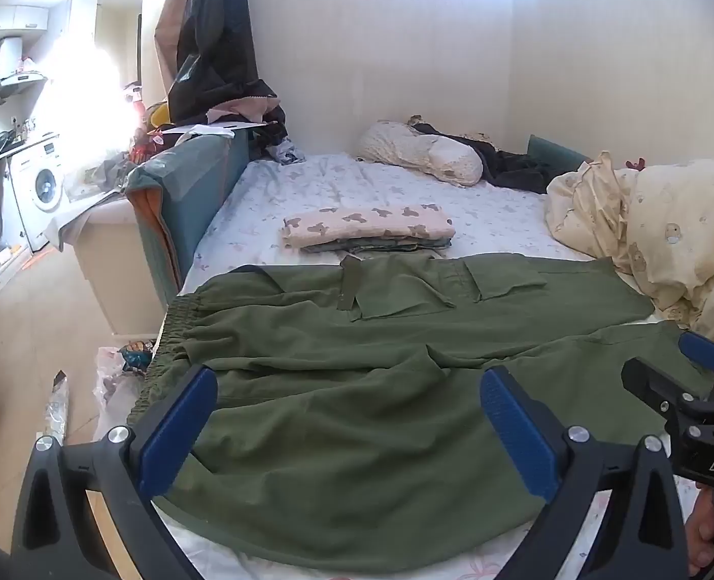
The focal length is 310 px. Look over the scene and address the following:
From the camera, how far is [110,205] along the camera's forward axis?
21.17 inches

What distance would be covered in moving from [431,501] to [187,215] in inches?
20.97

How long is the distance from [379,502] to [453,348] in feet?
0.77

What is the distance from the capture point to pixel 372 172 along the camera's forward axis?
3.777 feet

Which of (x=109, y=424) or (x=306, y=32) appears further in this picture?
(x=306, y=32)

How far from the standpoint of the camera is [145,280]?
0.67 metres

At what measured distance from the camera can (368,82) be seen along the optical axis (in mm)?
1336

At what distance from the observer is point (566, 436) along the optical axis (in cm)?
6.4

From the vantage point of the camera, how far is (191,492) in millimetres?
202

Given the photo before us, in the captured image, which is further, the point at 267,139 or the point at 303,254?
the point at 267,139

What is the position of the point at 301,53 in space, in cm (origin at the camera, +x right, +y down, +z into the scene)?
(-26.3, -114.6, 118.2)

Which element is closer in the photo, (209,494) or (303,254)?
(209,494)

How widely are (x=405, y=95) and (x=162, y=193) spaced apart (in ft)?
4.76

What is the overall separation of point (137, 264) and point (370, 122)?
1.31 meters

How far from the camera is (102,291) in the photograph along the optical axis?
677 mm

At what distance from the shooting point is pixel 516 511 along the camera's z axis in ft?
0.71

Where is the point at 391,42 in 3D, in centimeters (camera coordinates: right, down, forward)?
(18.5, -124.7, 121.8)

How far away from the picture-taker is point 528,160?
115.3cm

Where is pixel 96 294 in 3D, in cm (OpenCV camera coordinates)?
(-76.2, 2.2, 68.2)

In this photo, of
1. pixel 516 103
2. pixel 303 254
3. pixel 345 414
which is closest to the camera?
pixel 345 414

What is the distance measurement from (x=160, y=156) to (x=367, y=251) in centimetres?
43.1

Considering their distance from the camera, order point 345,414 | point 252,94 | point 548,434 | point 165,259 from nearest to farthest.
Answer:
point 548,434, point 345,414, point 165,259, point 252,94

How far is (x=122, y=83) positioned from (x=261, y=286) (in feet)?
7.57
